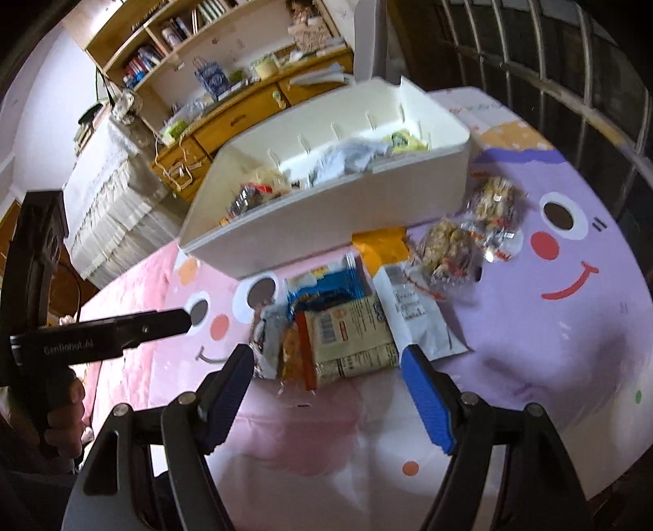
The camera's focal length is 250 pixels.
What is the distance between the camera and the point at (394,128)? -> 13.3 inches
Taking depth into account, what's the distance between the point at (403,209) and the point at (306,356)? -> 6.1 inches
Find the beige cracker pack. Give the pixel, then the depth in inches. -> (352,334), 7.7 inches
